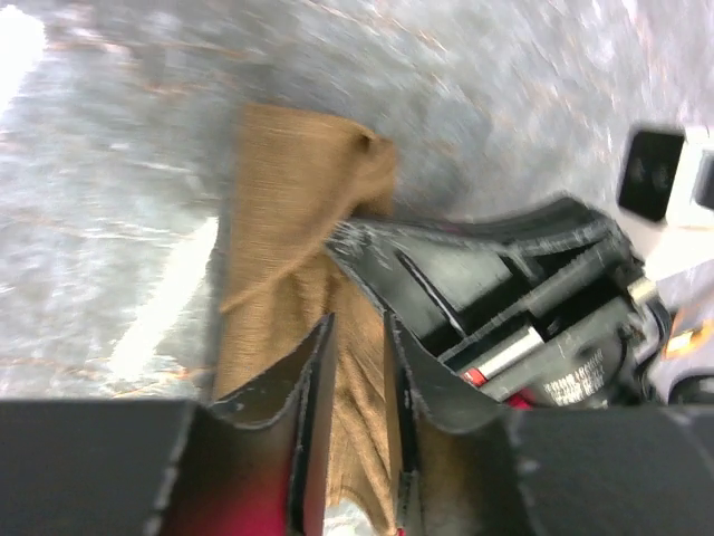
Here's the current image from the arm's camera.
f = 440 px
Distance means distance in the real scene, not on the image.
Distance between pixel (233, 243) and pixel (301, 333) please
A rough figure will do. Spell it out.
Sixty millimetres.
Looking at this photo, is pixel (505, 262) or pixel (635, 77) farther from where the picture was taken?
Pixel (635, 77).
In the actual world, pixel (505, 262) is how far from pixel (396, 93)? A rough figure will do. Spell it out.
Ninety-one millimetres.
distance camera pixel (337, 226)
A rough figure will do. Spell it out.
One hundred eighty-six millimetres.
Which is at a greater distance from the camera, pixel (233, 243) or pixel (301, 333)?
Pixel (301, 333).
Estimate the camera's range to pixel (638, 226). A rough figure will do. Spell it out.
Two hundred millimetres.
